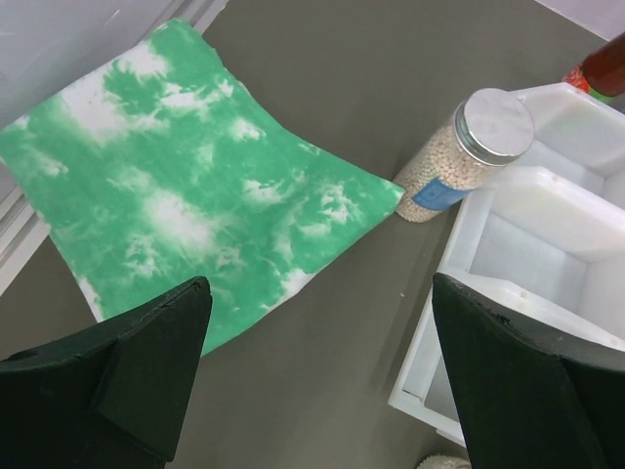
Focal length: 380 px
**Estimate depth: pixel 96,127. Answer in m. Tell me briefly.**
I'd say 0.331 m.

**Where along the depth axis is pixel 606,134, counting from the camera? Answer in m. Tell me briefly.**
It's 0.411 m away.

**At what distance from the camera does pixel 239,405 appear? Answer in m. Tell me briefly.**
Depth: 0.324 m.

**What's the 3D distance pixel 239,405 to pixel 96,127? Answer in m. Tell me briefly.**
Roughly 0.272 m in a straight line.

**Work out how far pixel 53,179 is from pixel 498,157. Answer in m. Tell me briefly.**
My estimate is 0.351 m.

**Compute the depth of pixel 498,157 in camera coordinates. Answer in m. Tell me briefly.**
Maybe 0.266 m.

